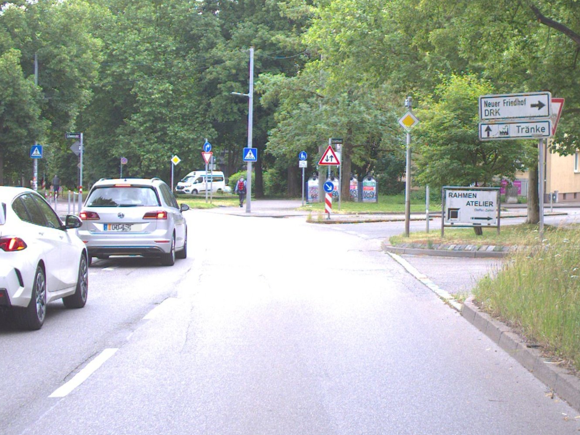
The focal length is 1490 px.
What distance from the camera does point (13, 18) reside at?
73.8 metres

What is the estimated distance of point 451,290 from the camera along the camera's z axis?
68.9 feet

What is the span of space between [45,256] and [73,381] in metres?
3.50

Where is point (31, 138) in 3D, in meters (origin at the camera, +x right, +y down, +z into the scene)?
(-12.02, -3.67, 69.77)

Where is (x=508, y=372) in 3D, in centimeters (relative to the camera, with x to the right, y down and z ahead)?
(181, 127, 1230)

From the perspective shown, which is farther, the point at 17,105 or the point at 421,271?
the point at 17,105

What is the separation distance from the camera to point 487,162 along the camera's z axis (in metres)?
35.8

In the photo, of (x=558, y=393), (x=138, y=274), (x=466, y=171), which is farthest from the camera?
(x=466, y=171)

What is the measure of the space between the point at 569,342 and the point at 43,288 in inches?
220

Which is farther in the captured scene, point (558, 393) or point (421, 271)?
point (421, 271)

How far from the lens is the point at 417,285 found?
23.1m

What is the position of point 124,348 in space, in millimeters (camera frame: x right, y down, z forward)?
(-1554, 1217, 14045)

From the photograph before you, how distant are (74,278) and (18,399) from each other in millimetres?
5800

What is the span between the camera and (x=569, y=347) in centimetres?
1185

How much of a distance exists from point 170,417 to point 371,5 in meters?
40.4

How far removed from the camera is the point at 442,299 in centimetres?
1994

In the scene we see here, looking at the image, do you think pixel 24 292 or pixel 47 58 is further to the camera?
pixel 47 58

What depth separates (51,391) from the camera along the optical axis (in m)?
11.2

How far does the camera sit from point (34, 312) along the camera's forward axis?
1450 centimetres

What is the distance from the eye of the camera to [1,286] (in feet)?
46.8

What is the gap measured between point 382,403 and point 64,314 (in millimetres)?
7860

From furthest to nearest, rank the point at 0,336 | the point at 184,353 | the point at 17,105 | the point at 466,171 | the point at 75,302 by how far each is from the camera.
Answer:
the point at 17,105 → the point at 466,171 → the point at 75,302 → the point at 0,336 → the point at 184,353

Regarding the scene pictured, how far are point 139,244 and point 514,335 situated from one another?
1299 cm
